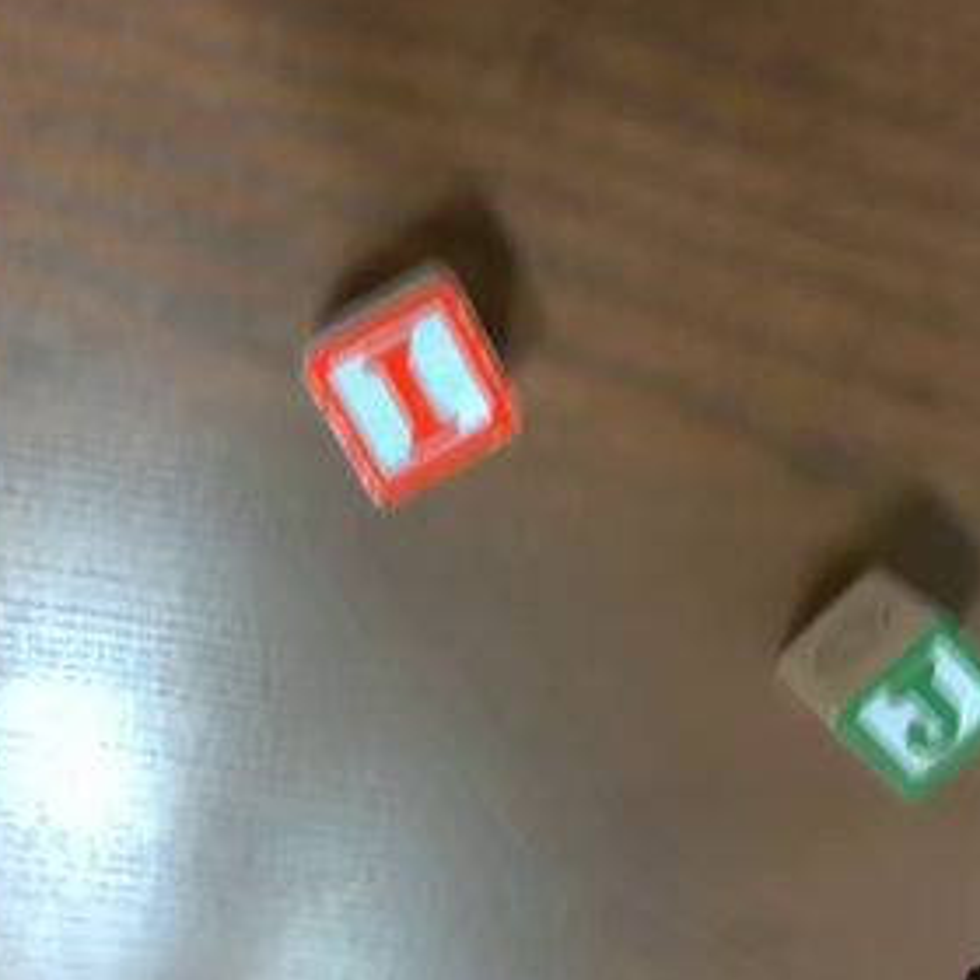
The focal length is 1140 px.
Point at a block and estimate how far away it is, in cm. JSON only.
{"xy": [411, 390], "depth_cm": 19.9}
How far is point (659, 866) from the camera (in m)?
0.274
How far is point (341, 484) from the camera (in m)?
0.236
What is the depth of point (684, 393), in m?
0.233
